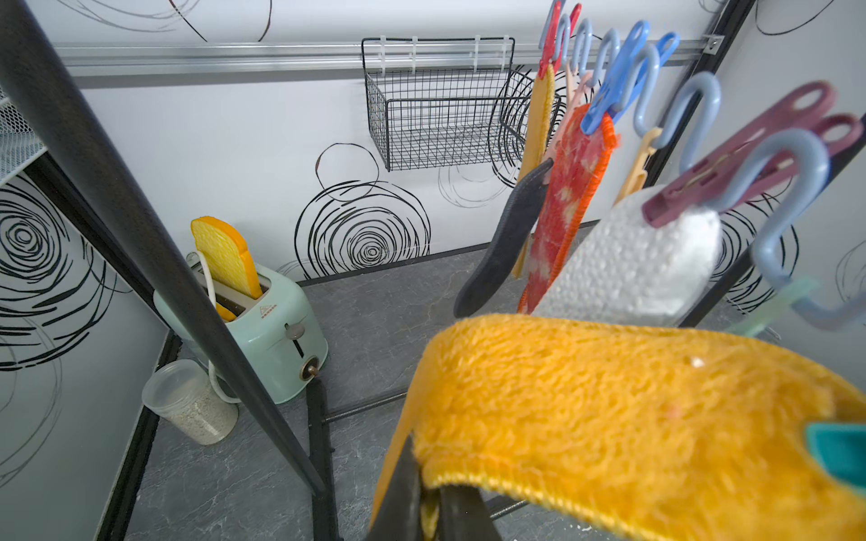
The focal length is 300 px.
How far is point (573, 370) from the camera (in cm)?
7.9
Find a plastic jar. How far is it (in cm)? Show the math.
Position in the image: (187, 402)
Endpoints: (155, 372), (232, 429)
Apparent size = sqrt((232 - 155)**2 + (429 - 372)**2) = 96 px
Physical size ~ 13.3 cm
Depth = focal length * physical size / apparent size = 300 * 13.3 / 96 = 41.6 cm
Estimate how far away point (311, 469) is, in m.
0.34
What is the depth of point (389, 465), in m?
0.08
